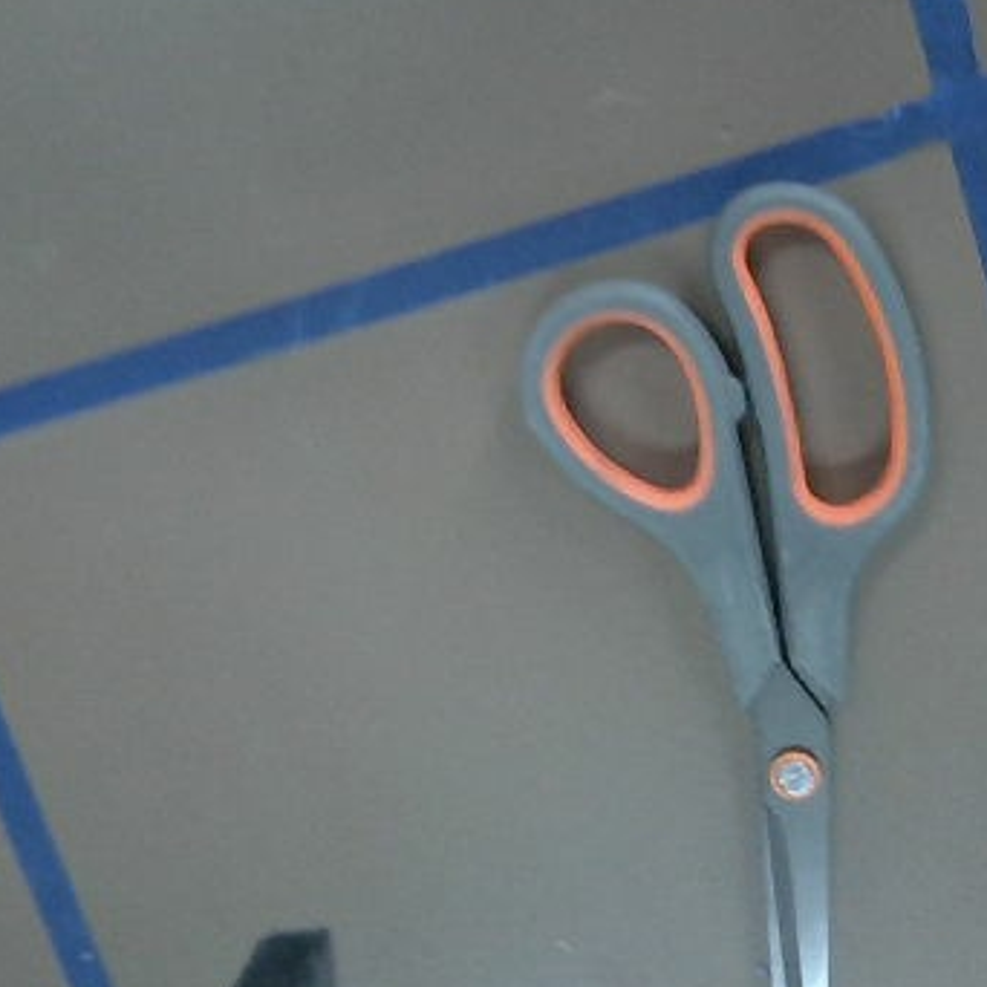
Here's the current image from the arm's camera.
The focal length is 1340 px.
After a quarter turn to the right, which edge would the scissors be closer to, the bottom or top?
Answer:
bottom
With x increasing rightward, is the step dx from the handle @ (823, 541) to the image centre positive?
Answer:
no
